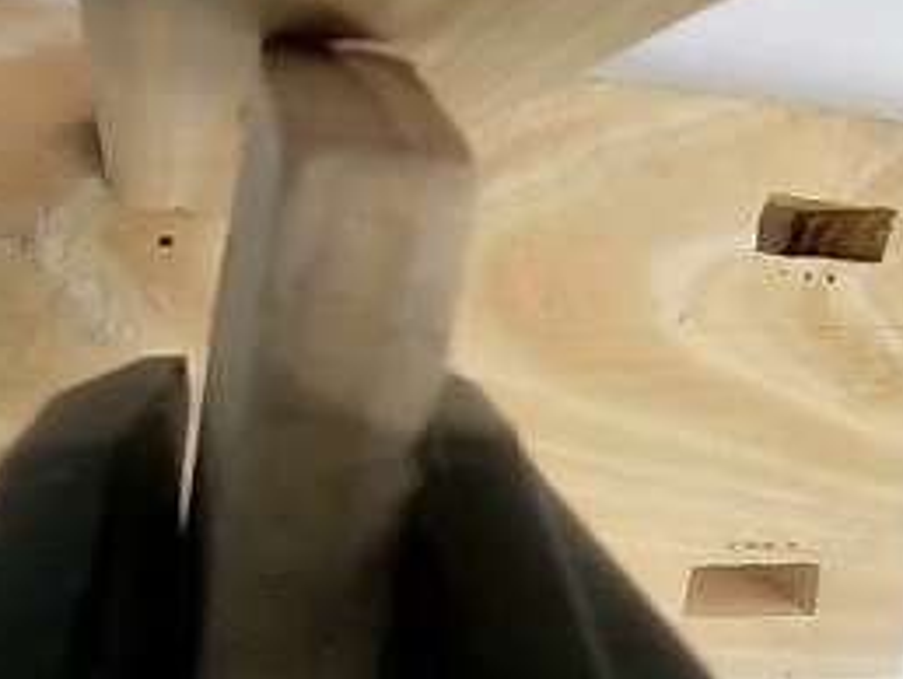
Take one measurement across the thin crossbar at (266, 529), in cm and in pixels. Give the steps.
Real span ~ 1.3 cm
Edges: (198, 520), (392, 548)
Span in the image = sqrt((392 - 198)**2 + (548 - 520)**2) = 196 px
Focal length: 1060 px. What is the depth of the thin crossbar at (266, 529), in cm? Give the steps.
Distance = focal length * real span / span in the image = 1060 * 1.3 / 196 = 7.0 cm
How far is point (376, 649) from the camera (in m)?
0.07
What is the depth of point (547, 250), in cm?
17.7
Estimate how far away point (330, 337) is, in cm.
6.6
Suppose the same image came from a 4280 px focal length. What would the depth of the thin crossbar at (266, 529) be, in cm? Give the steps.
Distance = focal length * real span / span in the image = 4280 * 1.3 / 196 = 28.4 cm
